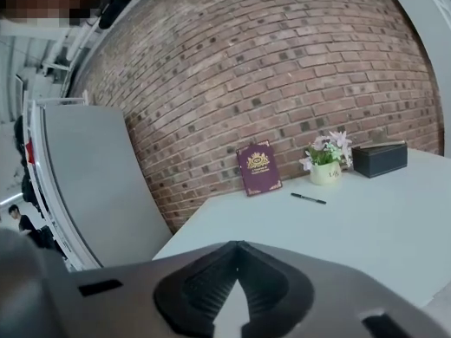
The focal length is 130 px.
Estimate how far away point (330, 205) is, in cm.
32.9
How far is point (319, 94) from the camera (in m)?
0.490
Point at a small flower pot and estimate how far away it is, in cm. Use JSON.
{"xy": [323, 175], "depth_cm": 44.0}
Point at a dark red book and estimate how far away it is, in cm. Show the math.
Pixel: (257, 163)
Edge pixels: (252, 144), (264, 191)
Apparent size = sqrt((264 - 252)^2 + (191 - 144)^2) = 49 px
True size ≈ 21.9 cm
Depth = focal length * true size / apparent size = 130 * 21.9 / 49 = 58.1 cm
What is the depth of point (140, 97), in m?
0.655
